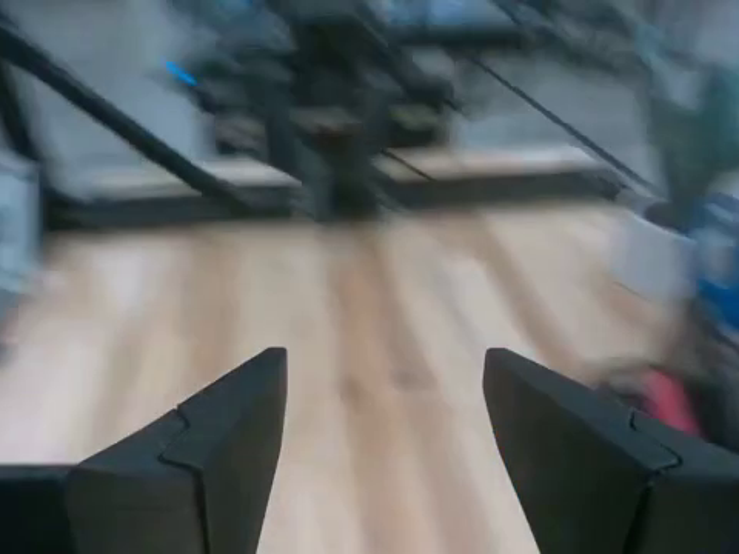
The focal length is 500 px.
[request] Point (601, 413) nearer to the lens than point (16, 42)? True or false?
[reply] true
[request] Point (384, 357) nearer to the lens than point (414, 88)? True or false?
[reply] false
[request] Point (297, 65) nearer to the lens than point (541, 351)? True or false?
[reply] true
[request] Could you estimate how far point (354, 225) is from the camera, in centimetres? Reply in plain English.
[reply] 62.1 centimeters or so.
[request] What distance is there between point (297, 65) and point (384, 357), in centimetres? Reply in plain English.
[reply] approx 24.4 centimeters
